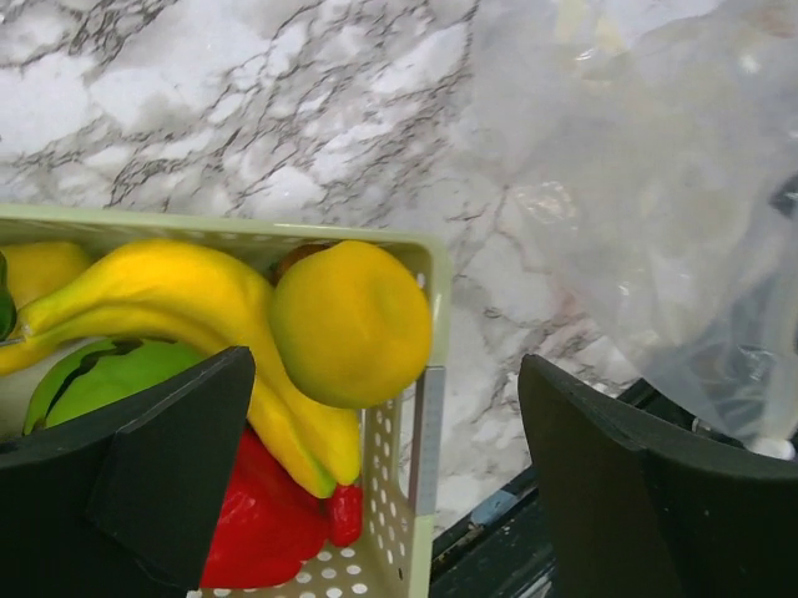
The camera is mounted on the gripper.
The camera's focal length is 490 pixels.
Prompt: Is the lemon @ (352,324) leftwards compared to the claw? Return a boolean.
Response: True

Prompt: Determine if the end effector, advanced 2 inches along its pointing direction, would still be short of the lemon @ (352,324). Return a boolean.
Response: False

